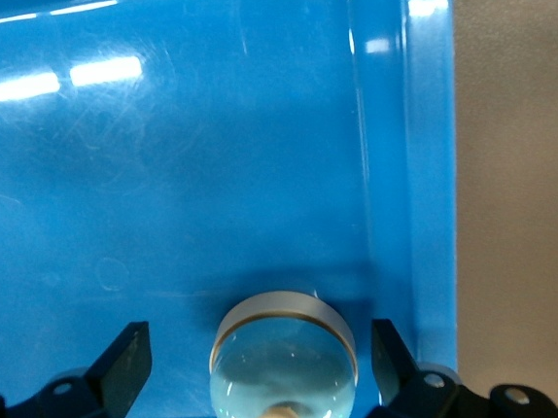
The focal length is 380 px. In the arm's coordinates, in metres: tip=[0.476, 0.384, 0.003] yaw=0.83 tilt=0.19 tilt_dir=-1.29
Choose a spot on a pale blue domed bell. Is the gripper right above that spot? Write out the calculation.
Pale blue domed bell: at (283, 358)
Going straight down, the gripper lands at: (260, 327)
Offset right in the image ≈ 0.012 m
Offset up in the image ≈ 0.006 m (measured in the arm's xy plane; from this camera angle, the point appears below the landing spot)
Image right, in the arm's axes = (cos(yaw), sin(yaw)) = (cos(0.83), sin(0.83)) = (0.675, 0.738)
Image up, in the arm's axes = (-sin(yaw), cos(yaw)) = (-0.738, 0.675)
Move = offset right · image right + offset up · image up = 0.012 · (0.675, 0.738) + 0.006 · (-0.738, 0.675) = (0.004, 0.013) m
Goal = tip + move = (0.476, 0.384) + (0.004, 0.013) = (0.480, 0.397) m
Distance to move = √(0.004² + 0.013²) = 0.014 m
Lined up (within 0.02 m)? 0.014 < 0.02, so yes
